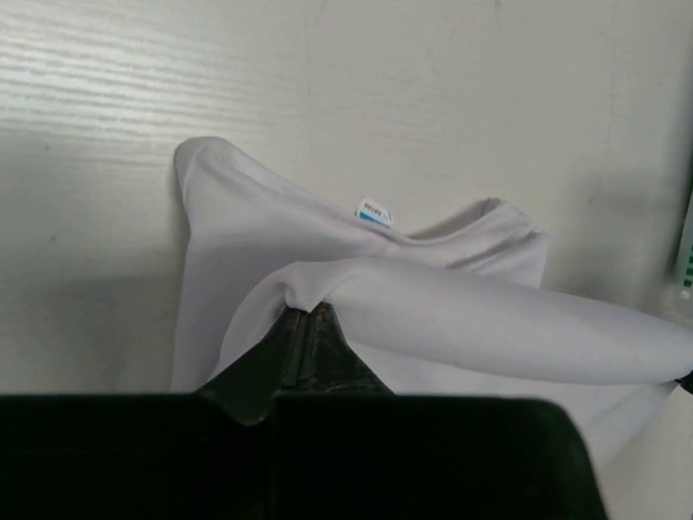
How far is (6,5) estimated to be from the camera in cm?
16.3

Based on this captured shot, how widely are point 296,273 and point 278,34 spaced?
0.404 feet

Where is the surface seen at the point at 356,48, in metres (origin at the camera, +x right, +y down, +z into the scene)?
(0.005, -0.103, 0.238)

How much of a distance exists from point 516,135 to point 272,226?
0.590 ft

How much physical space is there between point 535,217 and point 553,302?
6.08 inches

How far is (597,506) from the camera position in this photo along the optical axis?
0.03 m

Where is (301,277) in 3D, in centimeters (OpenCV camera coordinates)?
(-1.4, 0.5, 15.0)

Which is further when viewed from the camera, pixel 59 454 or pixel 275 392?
pixel 275 392

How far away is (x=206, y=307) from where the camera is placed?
214mm

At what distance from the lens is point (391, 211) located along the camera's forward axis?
0.888 feet

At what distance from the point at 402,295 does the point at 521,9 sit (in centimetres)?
22.1

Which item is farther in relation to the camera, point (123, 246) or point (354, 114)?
point (354, 114)

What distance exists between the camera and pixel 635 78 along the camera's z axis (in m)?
0.37

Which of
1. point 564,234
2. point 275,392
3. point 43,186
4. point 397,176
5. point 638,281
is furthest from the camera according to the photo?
point 638,281

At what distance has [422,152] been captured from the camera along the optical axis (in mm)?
274

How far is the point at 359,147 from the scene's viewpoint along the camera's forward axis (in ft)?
0.82

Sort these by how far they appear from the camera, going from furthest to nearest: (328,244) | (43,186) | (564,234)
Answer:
(564,234) → (328,244) → (43,186)

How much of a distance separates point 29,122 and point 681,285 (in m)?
0.50

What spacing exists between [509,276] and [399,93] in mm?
131

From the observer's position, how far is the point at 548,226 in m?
0.35

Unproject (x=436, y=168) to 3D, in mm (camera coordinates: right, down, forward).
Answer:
(51, -52, 282)

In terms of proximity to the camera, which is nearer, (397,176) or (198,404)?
(198,404)

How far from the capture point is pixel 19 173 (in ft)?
0.57
